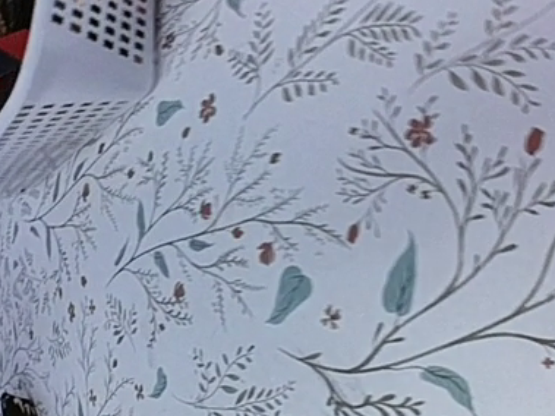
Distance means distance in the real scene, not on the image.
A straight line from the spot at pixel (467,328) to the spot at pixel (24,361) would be 51.6 centimeters long.
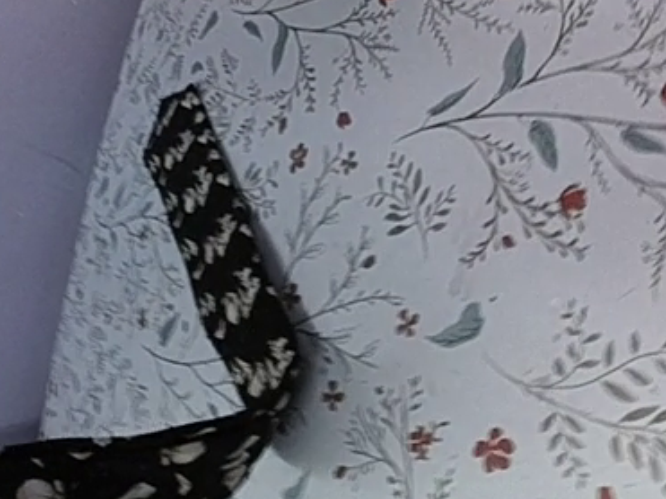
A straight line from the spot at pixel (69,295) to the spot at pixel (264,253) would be 38.9 centimeters long.
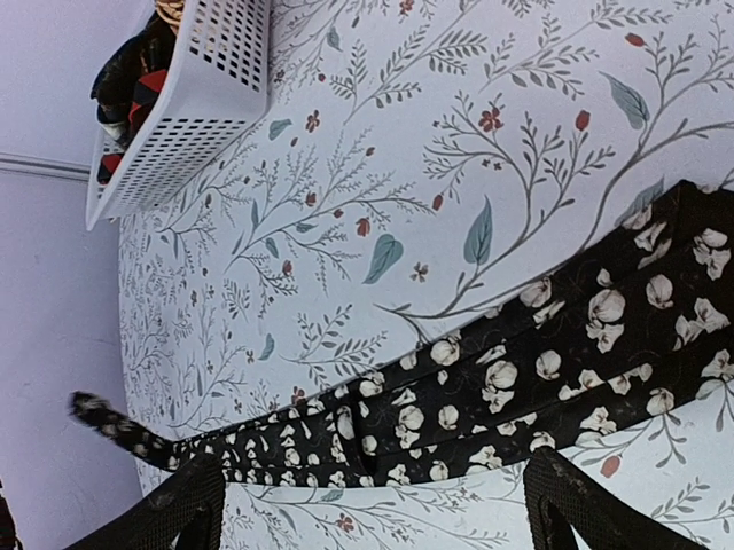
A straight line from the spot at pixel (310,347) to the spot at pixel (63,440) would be 68.1 centimeters long.
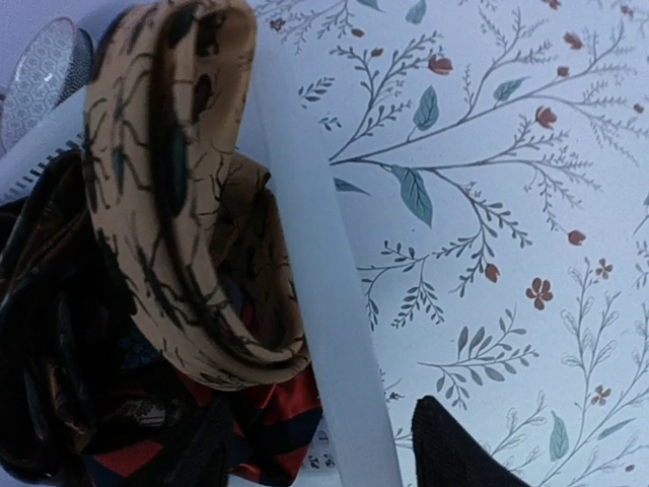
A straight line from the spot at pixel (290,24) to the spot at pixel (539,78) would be 18.1 centimeters long.
